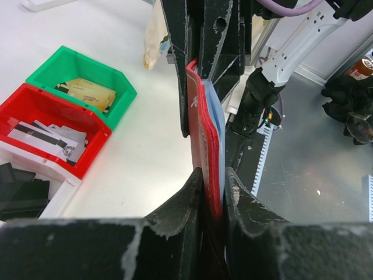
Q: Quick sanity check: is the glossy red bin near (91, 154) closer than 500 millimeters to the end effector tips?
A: Yes
